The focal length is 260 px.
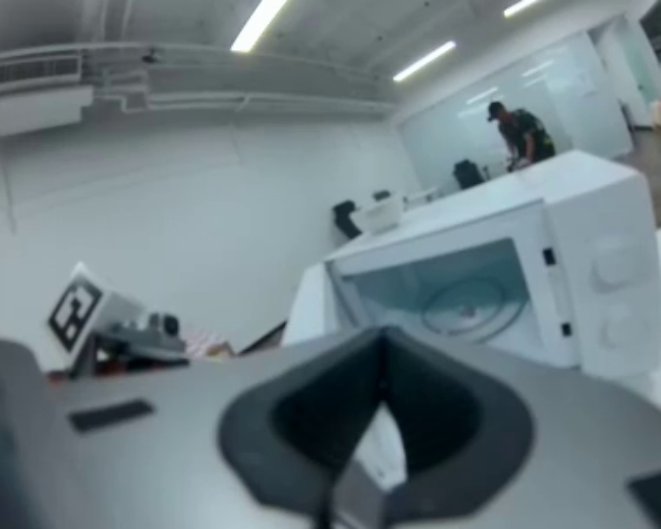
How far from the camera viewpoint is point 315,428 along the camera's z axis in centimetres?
8.1

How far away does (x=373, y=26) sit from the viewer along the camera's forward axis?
128.23 inches

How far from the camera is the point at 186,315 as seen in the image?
8.915 feet

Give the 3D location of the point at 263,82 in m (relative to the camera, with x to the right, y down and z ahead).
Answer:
(-1.055, -2.487, 3.135)

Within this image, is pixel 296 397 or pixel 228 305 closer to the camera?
pixel 296 397

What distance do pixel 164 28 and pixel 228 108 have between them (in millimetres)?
1274

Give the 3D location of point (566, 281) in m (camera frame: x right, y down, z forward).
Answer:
(0.239, 0.031, 0.209)

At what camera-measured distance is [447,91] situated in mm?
4174

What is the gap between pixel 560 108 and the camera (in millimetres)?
2877

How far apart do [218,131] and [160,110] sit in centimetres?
77.6

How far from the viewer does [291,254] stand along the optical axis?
353.2 cm

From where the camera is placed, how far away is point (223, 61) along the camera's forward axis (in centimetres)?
265.7

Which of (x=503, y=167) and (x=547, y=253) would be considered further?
(x=503, y=167)

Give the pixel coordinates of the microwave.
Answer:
[515,268]

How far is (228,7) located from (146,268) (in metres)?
3.036

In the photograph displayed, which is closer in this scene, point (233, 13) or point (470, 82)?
point (233, 13)

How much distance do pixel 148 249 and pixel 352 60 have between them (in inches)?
187.84

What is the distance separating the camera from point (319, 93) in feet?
12.323
